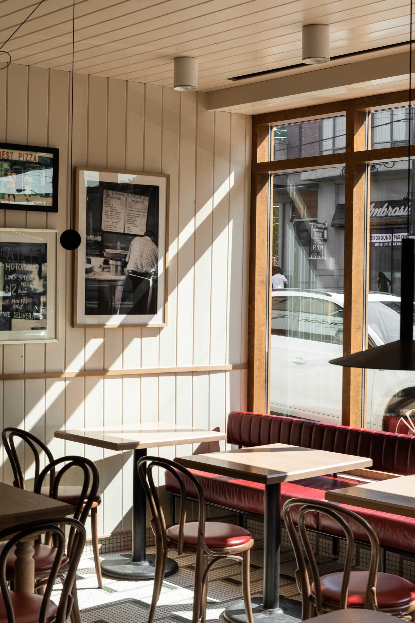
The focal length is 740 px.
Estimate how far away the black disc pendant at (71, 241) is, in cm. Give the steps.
Edges: (70, 229), (70, 251)
Actual size: about 13.3 cm
Size in pixels = 251 - 229 = 22 px
Depth = focal length * actual size / size in pixels = 740 * 13.3 / 22 = 447.4 cm
